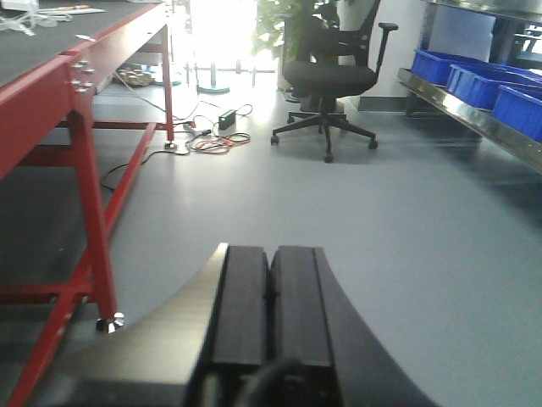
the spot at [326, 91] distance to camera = 218.8 centimeters.
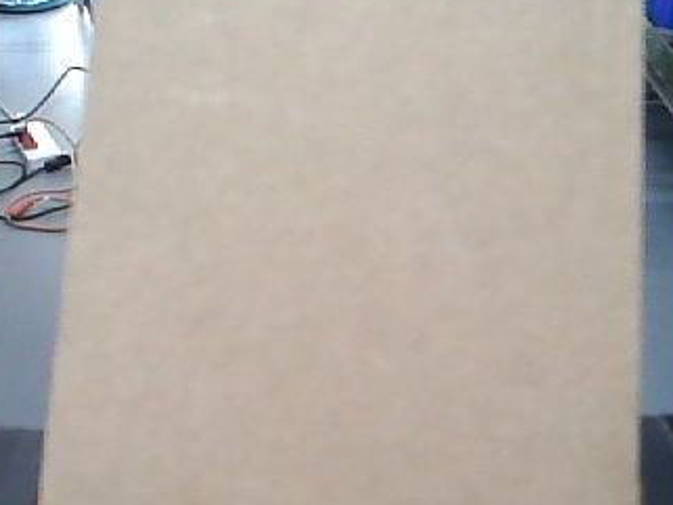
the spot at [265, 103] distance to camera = 8.2 centimeters.
